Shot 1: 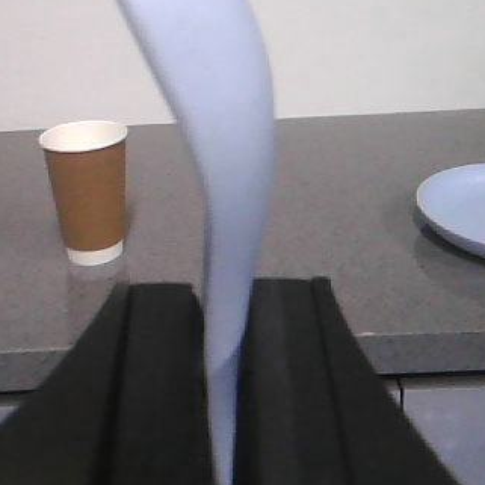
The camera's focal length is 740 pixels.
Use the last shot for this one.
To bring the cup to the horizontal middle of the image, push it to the right.
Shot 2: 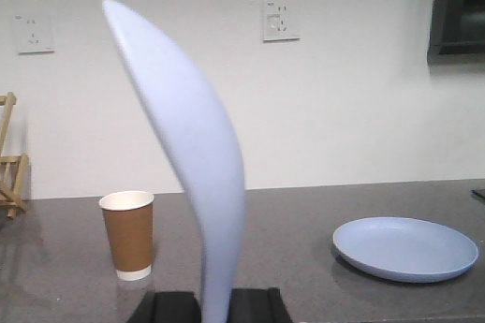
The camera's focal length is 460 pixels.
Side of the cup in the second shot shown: left.
